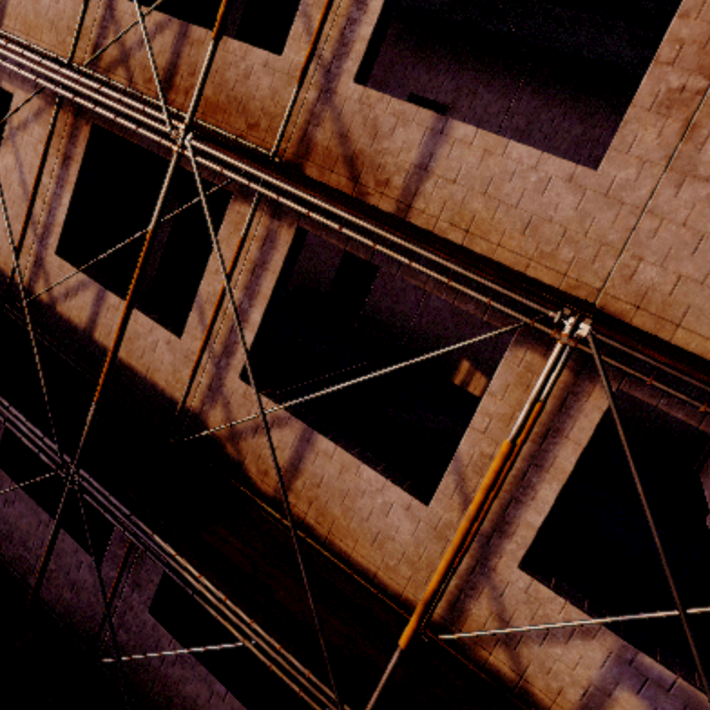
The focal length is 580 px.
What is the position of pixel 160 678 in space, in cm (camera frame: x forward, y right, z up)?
(905, -287, -469)

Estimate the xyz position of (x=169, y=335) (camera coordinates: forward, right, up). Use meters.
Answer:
(8.19, -2.63, 0.30)

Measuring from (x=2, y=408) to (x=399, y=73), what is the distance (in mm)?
11963

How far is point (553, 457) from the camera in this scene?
6.08m

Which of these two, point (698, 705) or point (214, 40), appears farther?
point (698, 705)

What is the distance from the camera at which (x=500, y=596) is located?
21.4ft

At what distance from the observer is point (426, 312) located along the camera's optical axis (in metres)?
14.9

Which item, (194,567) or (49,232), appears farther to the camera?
(49,232)

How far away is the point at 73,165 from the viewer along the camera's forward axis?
8651mm

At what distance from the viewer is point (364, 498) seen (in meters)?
7.12

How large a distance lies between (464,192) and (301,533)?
4.45 m

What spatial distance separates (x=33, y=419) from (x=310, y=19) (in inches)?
235

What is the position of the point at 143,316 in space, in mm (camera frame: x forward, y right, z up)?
(8359, -3068, 599)

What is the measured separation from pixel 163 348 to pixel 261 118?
3491 mm

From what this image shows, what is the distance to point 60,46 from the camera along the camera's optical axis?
27.8ft

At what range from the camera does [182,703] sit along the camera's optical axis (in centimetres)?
891

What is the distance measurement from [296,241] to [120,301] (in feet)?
10.2

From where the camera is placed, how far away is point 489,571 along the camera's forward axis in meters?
6.55

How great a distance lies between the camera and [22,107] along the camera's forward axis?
9.02 meters

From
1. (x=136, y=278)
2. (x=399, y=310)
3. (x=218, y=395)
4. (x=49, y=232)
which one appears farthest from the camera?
(x=399, y=310)

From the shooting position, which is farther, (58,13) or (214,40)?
(58,13)

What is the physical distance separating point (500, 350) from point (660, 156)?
9103 mm

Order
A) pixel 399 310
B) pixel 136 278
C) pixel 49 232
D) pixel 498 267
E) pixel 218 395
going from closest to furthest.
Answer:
pixel 498 267
pixel 136 278
pixel 218 395
pixel 49 232
pixel 399 310
